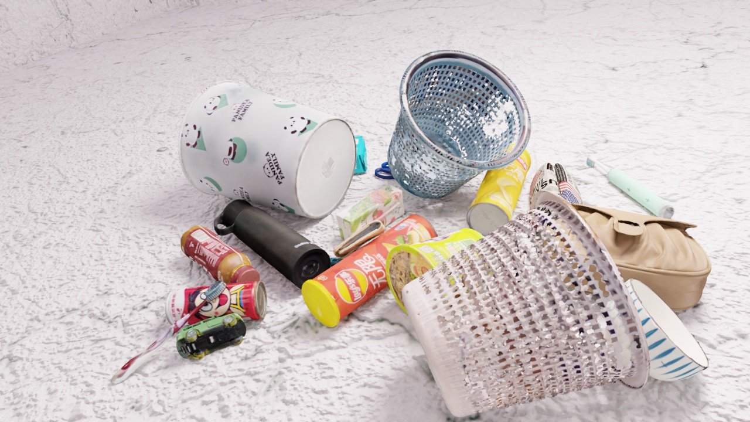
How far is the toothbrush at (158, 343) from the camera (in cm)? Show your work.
Opposite edges: (111, 382), (224, 282)
Actual size across the line of sight ≈ 20.1 cm
Size in pixels = √((224 - 111)² + (382 - 282)²) = 151 px
Focal length ≈ 540 px
Depth = focal length · actual size / size in pixels = 540 · 20.1 / 151 = 71.9 cm
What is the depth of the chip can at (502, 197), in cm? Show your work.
Opposite edges: (525, 149), (484, 235)
Actual size across the line of sight ≈ 16.4 cm
Size in pixels = √((525 - 484)² + (235 - 149)²) = 95 px
Depth = focal length · actual size / size in pixels = 540 · 16.4 / 95 = 93.2 cm
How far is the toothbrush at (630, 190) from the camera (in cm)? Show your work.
Opposite edges: (586, 159), (672, 216)
Actual size across the line of sight ≈ 17.9 cm
Size in pixels = √((672 - 586)² + (216 - 159)²) = 103 px
Depth = focal length · actual size / size in pixels = 540 · 17.9 / 103 = 93.8 cm
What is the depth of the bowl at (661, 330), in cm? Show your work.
Opposite edges: (637, 279), (664, 381)
Actual size across the line of sight ≈ 11.8 cm
Size in pixels = √((664 - 637)² + (381 - 279)²) = 106 px
Depth = focal length · actual size / size in pixels = 540 · 11.8 / 106 = 60.1 cm
